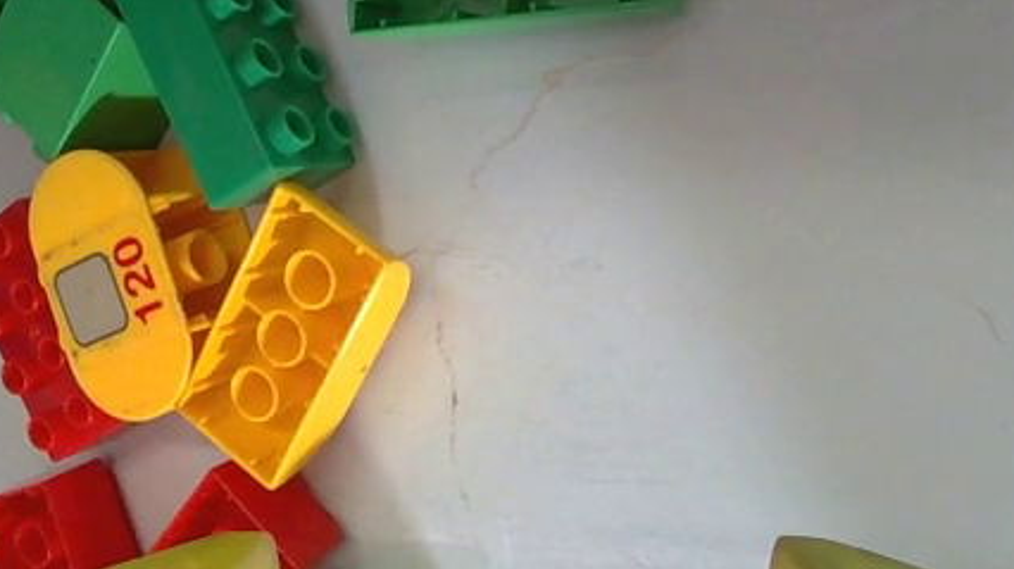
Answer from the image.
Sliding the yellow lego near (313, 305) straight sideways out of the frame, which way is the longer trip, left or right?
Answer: Right
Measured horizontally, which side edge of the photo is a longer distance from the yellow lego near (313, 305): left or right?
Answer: Right
